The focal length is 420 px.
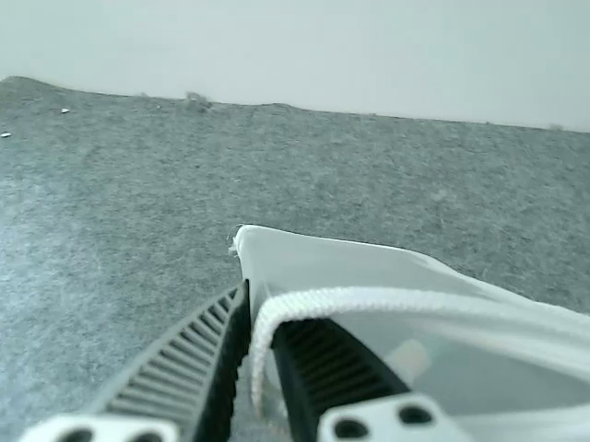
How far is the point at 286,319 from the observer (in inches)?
4.19

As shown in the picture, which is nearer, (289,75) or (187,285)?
(187,285)

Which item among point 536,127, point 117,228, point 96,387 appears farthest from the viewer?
point 536,127

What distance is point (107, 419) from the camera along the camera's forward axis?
2.89 inches

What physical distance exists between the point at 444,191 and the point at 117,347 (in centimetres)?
27.1

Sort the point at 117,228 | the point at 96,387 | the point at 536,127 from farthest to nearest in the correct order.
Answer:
the point at 536,127, the point at 117,228, the point at 96,387

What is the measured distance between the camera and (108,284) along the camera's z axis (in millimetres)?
290

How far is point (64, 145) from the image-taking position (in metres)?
0.42

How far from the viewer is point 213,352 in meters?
0.10

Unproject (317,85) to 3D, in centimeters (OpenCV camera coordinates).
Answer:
(2.6, -15.4, 46.0)

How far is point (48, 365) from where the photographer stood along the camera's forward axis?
0.813 feet

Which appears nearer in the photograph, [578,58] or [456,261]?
[456,261]

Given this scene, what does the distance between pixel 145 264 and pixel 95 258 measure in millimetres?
39

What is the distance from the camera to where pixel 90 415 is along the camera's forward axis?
7.5 cm

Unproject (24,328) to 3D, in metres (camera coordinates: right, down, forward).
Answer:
(-0.172, 0.066, 0.267)

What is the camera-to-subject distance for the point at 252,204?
1.126ft

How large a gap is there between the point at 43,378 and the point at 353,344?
0.734 feet

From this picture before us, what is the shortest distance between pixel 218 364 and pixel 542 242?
289mm

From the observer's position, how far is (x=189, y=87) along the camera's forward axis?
19.31 inches

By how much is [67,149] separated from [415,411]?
1.414 ft

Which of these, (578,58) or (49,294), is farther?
(578,58)

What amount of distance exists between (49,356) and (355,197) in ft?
0.79

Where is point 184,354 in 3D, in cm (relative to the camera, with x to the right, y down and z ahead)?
(-2.5, 3.0, 9.6)
